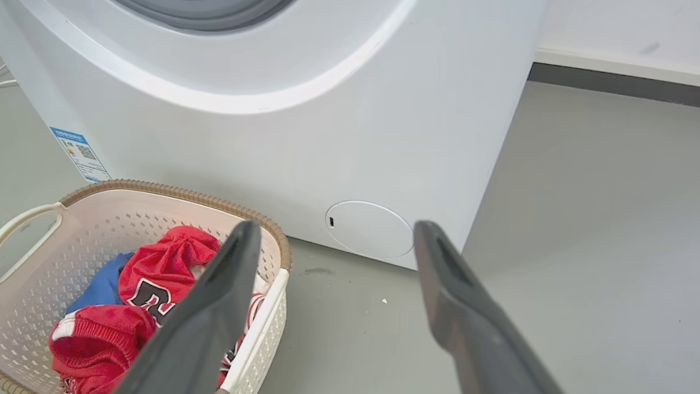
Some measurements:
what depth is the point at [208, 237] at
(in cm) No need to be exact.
48 cm
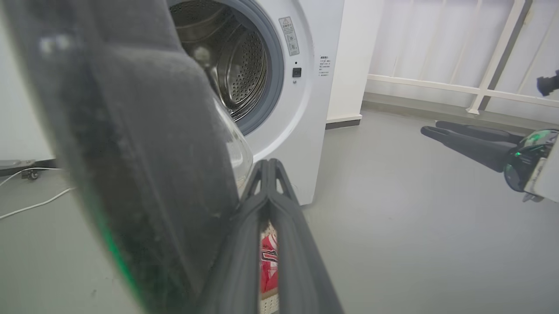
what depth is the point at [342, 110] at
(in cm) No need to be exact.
135 cm
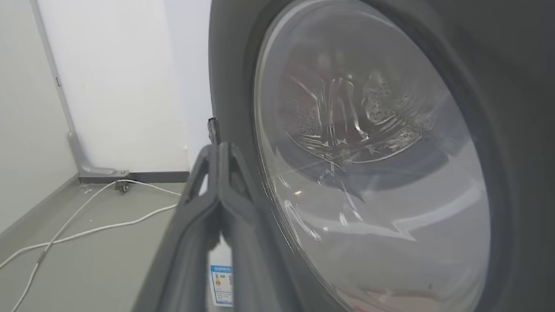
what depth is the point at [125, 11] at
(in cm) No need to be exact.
96 cm
